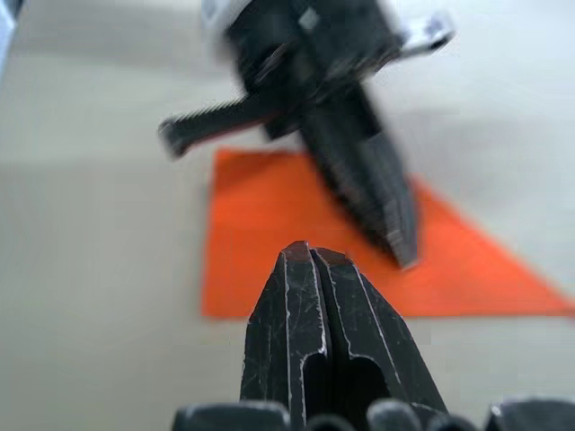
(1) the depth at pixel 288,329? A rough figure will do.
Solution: about 0.06 m
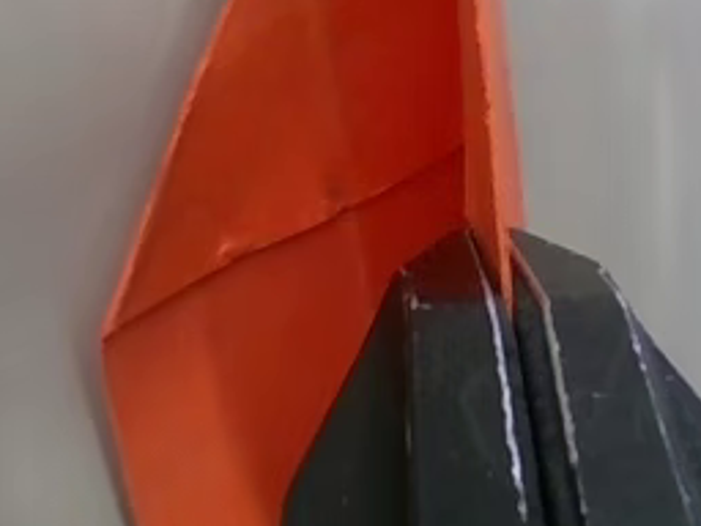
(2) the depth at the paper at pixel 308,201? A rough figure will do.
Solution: about 0.12 m
